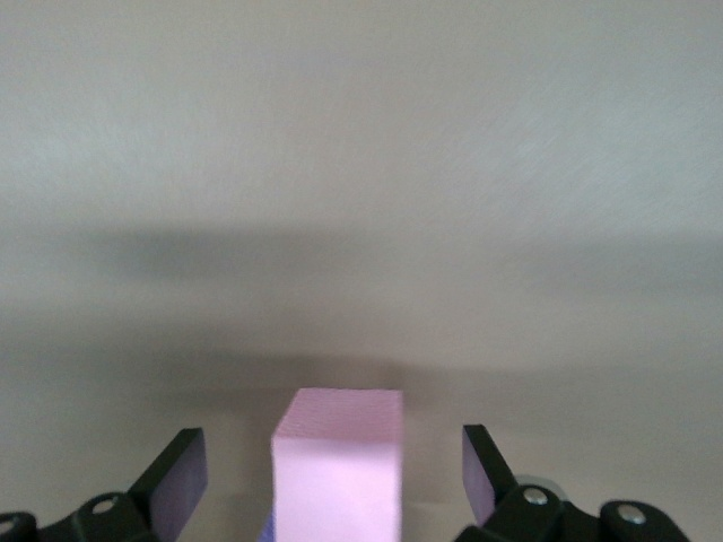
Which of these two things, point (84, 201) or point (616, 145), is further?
point (84, 201)

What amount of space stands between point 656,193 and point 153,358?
29.5cm

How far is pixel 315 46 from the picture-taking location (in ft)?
0.75

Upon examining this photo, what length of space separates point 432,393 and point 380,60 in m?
0.18

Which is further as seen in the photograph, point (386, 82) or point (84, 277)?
point (84, 277)

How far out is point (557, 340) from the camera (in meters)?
0.24

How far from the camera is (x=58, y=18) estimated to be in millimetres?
233

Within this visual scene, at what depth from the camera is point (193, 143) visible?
240 mm

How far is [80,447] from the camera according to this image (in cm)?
26.9

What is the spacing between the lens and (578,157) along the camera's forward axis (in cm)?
22.5

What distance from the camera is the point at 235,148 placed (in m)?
0.24

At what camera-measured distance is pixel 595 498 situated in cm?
25.3

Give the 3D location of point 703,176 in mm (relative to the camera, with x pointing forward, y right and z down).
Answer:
(222, 174, -49)

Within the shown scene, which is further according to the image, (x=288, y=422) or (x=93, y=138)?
(x=93, y=138)

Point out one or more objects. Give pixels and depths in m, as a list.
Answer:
- pink block (337, 456): 0.181 m

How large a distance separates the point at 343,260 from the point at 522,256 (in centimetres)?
9.6

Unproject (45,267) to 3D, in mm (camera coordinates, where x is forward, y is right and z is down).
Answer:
(253, -186, -3)

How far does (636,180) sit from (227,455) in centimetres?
27.6
